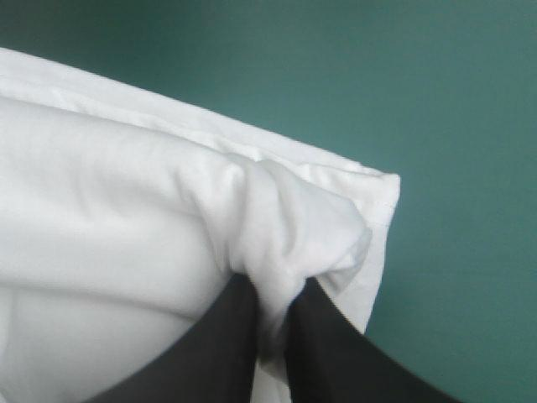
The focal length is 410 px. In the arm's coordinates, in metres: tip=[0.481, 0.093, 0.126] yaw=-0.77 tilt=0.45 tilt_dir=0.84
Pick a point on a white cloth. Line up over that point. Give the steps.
White cloth: at (140, 195)
Spot straight below the gripper: (272, 291)
Offset right in the picture ≈ -0.044 m
Offset up in the picture ≈ 0.028 m
Picture right, in the arm's axes = (cos(yaw), sin(yaw)) = (cos(-0.77), sin(-0.77)) = (0.718, -0.696)
Picture up, in the arm's axes = (-sin(yaw), cos(yaw)) = (0.696, 0.718)
Move = offset right · picture right + offset up · picture up = -0.044 · (0.718, -0.696) + 0.028 · (0.696, 0.718) = (-0.012, 0.051) m
Target = tip + move = (0.481, 0.093) + (-0.012, 0.051) = (0.469, 0.144) m
Length of the move = √((-0.012)² + 0.051²) = 0.052 m
Lined up already (within 0.02 m)? 0.052 ≥ 0.02, so no
